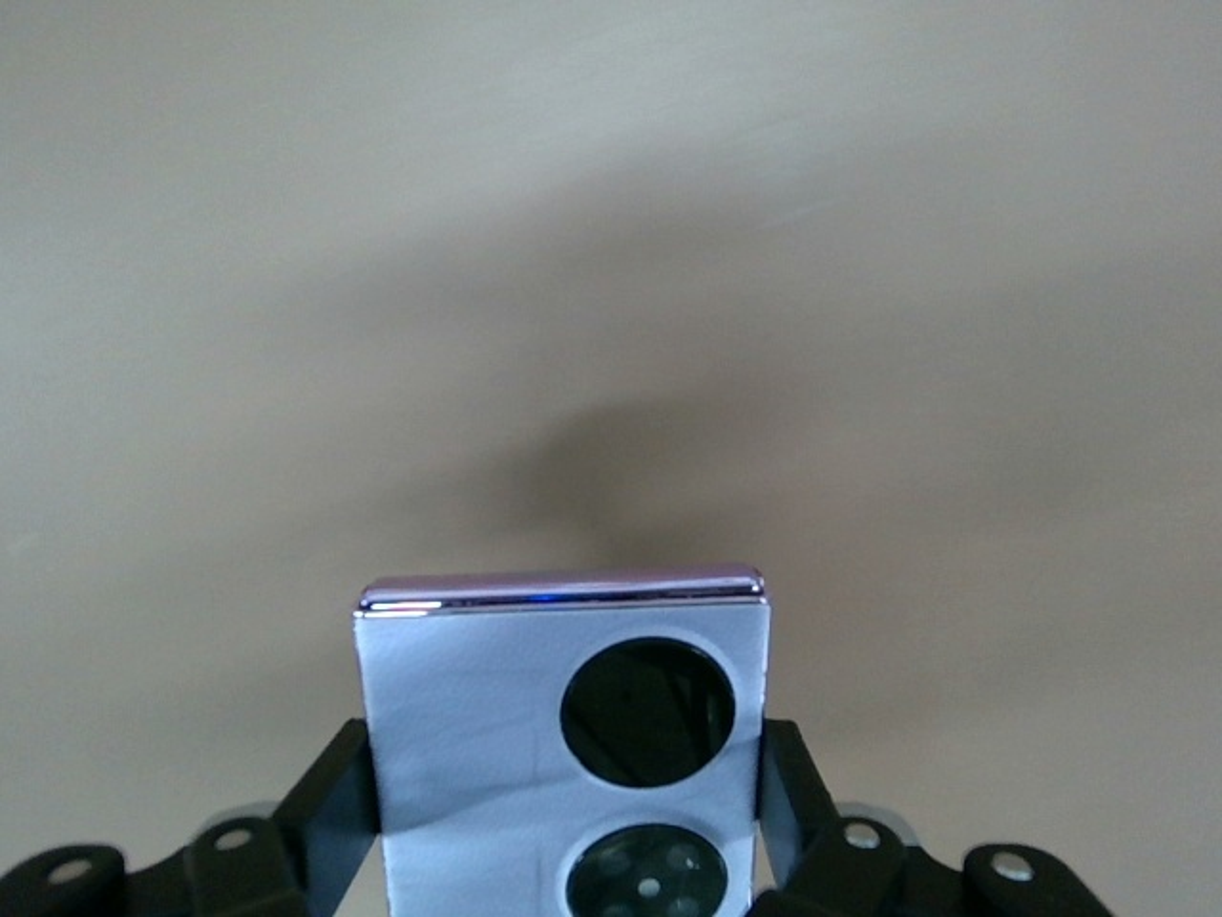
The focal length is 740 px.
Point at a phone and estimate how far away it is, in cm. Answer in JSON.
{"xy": [566, 721], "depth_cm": 13.4}
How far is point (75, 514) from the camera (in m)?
0.291
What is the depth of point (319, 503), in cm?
28.9
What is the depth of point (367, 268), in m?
0.255
